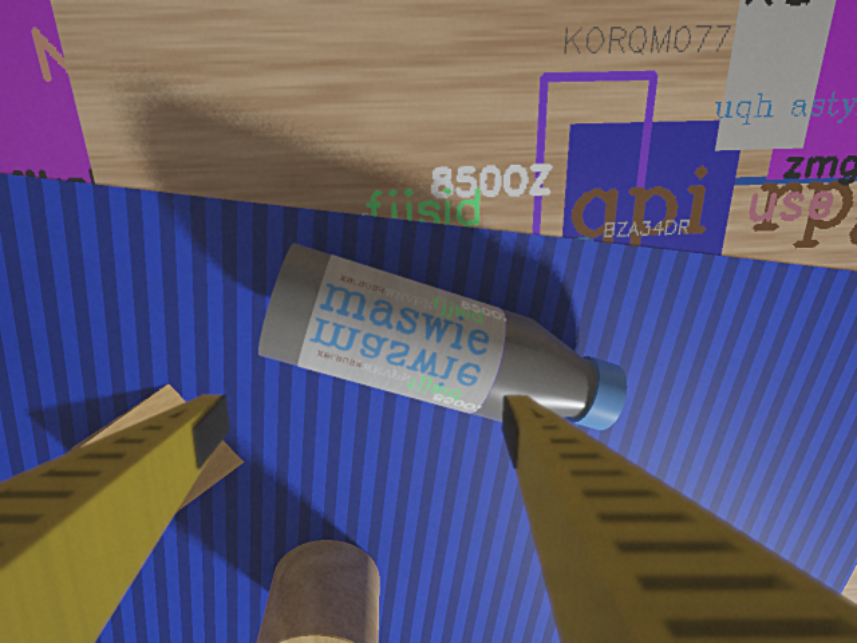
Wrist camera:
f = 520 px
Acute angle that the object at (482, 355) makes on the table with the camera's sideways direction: 19°
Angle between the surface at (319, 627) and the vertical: 2°
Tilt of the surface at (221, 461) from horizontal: 14°
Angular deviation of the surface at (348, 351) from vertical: 82°
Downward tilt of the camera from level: 69°
